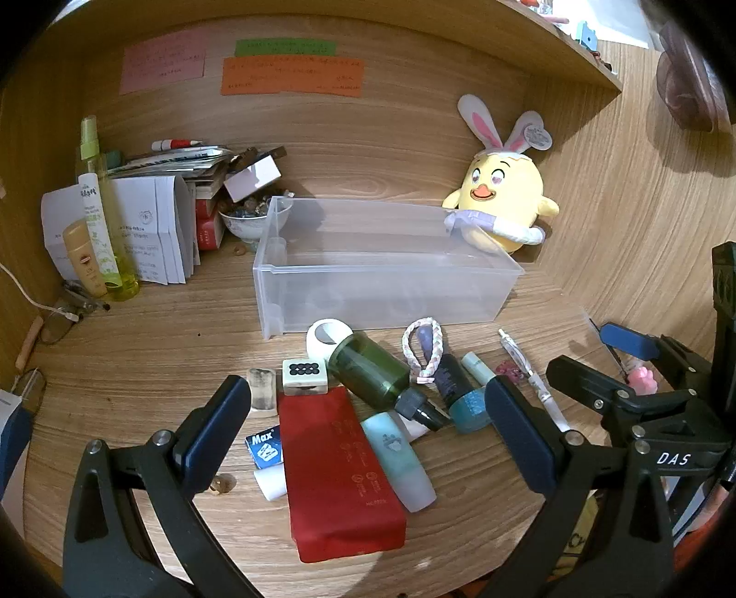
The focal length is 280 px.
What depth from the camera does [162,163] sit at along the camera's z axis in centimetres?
24.0

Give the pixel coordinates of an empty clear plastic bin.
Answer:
[382, 295]

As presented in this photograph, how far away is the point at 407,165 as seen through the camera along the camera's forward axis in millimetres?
445

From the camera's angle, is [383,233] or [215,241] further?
[383,233]

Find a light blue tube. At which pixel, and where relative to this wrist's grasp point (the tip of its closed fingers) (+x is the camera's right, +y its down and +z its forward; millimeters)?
(398,460), offset (20, 67, 24)

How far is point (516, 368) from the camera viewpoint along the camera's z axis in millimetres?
252

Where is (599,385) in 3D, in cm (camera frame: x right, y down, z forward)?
(11.2, 4.2, 9.7)

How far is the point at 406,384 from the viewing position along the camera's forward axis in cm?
19.1

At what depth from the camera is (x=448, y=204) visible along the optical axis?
0.490 meters

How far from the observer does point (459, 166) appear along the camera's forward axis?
1.529 ft

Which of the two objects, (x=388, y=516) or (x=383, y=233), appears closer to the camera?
(x=388, y=516)

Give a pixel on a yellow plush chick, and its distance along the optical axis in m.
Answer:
(502, 203), 0.373 m

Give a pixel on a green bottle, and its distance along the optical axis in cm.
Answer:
(373, 370), 19.2 cm

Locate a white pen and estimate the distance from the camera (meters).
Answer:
[534, 382], 0.227 meters

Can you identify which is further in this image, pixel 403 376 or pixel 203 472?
pixel 403 376

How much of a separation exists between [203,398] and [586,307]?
509 mm

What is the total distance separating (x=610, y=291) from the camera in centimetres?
30.4

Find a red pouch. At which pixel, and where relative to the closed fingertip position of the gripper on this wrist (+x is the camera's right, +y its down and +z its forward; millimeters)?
[338, 474], offset (-15, 62, 1)

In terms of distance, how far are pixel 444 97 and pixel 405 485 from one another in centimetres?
51.8

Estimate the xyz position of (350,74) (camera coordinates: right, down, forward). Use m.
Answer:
(-0.026, -0.332, 0.325)

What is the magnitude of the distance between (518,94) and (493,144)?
14.5 centimetres

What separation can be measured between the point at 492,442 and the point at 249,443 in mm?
183

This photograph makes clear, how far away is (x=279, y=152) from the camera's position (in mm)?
352
